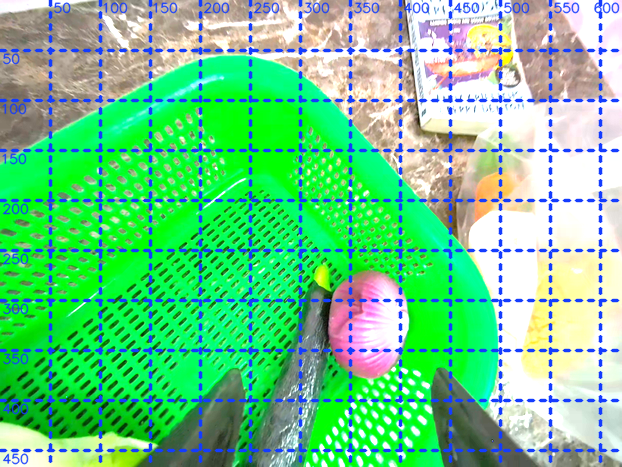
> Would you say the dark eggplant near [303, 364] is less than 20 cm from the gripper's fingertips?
Yes.
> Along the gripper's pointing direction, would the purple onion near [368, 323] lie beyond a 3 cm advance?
Yes.
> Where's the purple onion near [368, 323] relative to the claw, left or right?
Right.
